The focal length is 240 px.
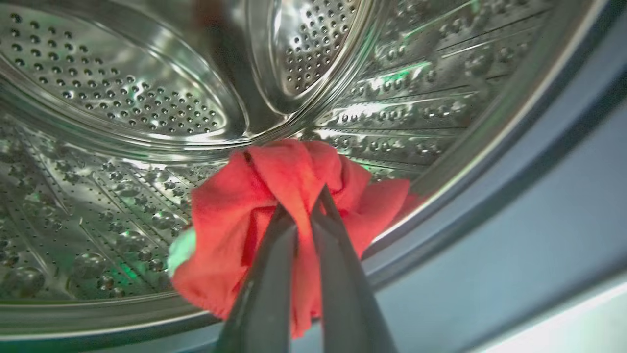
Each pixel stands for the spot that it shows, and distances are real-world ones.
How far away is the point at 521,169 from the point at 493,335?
0.332 ft

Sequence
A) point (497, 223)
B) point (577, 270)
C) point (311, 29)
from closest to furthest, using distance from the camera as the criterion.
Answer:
point (577, 270)
point (497, 223)
point (311, 29)

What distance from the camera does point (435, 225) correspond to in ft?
0.60

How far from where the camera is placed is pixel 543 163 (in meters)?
0.14

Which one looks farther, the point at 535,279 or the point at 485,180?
the point at 485,180

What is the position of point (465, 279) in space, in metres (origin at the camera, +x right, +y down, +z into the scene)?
(0.102, 0.072, 0.157)

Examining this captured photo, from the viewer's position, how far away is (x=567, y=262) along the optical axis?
120 millimetres

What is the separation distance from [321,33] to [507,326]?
38.4cm

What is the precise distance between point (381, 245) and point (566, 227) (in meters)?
0.12

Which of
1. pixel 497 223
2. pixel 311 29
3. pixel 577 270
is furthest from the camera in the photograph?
pixel 311 29

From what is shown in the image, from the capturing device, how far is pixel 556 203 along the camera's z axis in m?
0.12

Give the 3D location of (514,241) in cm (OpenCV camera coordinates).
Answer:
(12.2, 4.3, 14.2)

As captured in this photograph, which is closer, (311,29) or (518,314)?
(518,314)

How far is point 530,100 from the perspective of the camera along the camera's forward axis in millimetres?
145

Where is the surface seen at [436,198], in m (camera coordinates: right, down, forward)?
(0.098, 0.023, 0.189)

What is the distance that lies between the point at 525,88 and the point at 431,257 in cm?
13.1

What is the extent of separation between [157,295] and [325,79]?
1.197 ft

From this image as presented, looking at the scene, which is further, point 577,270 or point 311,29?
point 311,29

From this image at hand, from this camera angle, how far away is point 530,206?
0.14 meters

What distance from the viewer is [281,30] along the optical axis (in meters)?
0.33

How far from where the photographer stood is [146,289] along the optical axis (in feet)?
0.57

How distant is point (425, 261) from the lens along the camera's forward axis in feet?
0.59

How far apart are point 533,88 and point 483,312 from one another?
142 mm
